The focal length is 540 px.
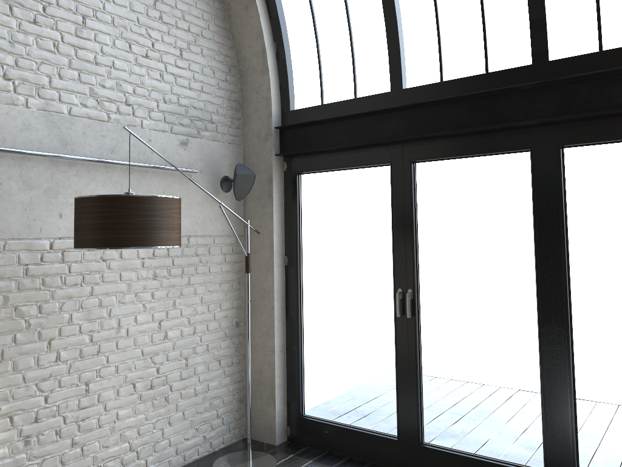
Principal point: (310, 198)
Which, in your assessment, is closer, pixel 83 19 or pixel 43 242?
pixel 43 242

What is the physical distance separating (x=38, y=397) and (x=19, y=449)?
11.3 inches

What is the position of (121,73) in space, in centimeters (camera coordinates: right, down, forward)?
(-134, -88, 379)

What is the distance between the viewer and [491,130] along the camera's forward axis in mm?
3602

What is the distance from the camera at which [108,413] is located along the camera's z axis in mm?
3574

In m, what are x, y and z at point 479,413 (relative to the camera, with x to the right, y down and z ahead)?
(1.60, 2.04, 5.10)

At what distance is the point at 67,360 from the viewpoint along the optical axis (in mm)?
3368

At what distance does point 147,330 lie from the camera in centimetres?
385

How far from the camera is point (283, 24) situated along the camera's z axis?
4.60m

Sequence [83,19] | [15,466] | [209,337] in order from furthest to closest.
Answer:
[209,337], [83,19], [15,466]

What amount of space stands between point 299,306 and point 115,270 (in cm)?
154

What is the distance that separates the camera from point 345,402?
18.0ft

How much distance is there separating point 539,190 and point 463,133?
2.08ft

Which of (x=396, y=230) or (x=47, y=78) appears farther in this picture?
(x=396, y=230)

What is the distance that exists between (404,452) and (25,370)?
8.47 ft

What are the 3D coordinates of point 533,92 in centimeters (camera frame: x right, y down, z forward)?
(141, -67, 340)

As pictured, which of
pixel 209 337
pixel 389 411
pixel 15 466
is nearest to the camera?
pixel 15 466

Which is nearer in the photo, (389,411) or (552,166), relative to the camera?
(552,166)

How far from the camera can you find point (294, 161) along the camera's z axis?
180 inches

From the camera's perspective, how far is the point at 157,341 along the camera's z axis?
3.91 metres

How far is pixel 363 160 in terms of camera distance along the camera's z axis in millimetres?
4173

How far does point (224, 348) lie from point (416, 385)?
1.60 m

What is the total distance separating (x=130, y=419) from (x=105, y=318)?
29.2 inches
